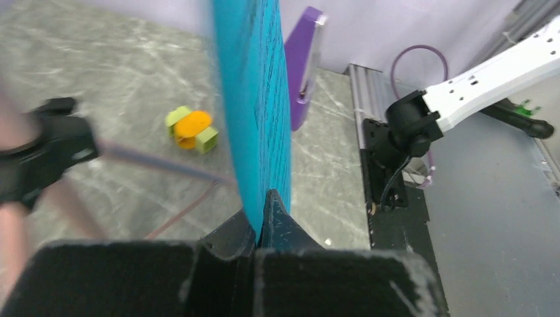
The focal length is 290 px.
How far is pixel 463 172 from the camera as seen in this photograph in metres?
0.61

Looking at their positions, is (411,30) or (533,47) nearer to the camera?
(533,47)

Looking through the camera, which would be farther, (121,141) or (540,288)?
(540,288)

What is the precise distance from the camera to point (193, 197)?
1.385 ft

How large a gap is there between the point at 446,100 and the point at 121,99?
1.718 ft

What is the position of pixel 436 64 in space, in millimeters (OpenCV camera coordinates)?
(395, -241, 711)

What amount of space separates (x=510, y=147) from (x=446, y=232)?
1.270 ft

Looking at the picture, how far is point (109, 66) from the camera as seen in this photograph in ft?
1.69

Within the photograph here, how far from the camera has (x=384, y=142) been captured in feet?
1.69

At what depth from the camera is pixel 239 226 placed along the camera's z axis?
3.62 inches

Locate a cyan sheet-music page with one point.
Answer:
[254,100]

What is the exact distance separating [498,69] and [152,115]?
0.53 metres

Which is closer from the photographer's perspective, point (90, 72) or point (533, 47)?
point (533, 47)

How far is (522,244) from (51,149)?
728mm

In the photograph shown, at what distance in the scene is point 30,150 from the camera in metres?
0.14

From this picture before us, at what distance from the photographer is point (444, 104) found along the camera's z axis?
42.6cm

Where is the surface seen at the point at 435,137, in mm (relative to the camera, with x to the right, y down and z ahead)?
(247, -37, 448)

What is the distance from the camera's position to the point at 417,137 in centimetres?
44.7
